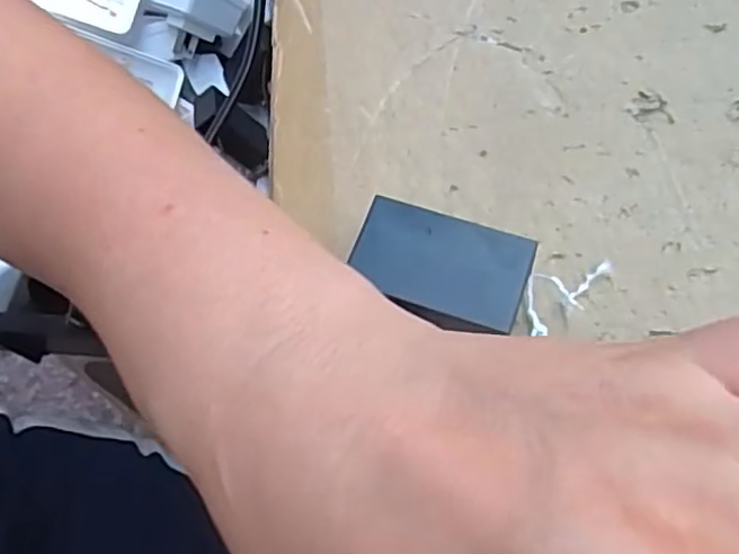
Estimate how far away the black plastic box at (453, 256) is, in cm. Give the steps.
Opposite edges: (353, 244), (524, 294)
Actual span: about 5.1 cm
Span in pixels = sqrt((524 - 353)^2 + (294 - 244)^2) = 178 px
Focal length: about 700 px
Distance = focal length * actual span / span in pixels = 700 * 5.1 / 178 = 20.1 cm
